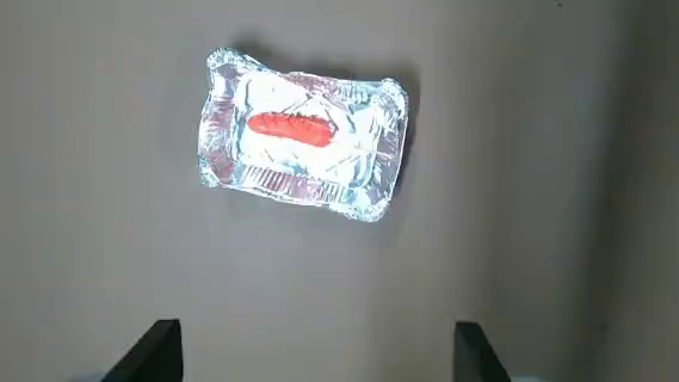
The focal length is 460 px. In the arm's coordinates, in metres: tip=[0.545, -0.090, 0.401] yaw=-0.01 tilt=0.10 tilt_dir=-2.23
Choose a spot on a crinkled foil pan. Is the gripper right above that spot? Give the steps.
Crinkled foil pan: at (382, 164)
Where the gripper would land: (364, 153)
Gap right in the image ≈ 0.021 m
Gap up in the image ≈ -0.010 m
Image right, in the arm's axes = (cos(yaw), sin(yaw)) = (cos(-0.01), sin(-0.01)) = (1.000, -0.010)
Image up, in the arm's axes = (-sin(yaw), cos(yaw)) = (0.010, 1.000)
Move = gap right · image right + gap up · image up = 0.021 · (1.000, -0.010) + (-0.010) · (0.010, 1.000) = (0.021, -0.010) m
Goal = tip + move = (0.545, -0.090) + (0.021, -0.010) = (0.566, -0.100) m
Distance to move = √(0.021² + (-0.010)²) = 0.023 m
Lined up (within 0.02 m)? 0.023 ≥ 0.02, so no
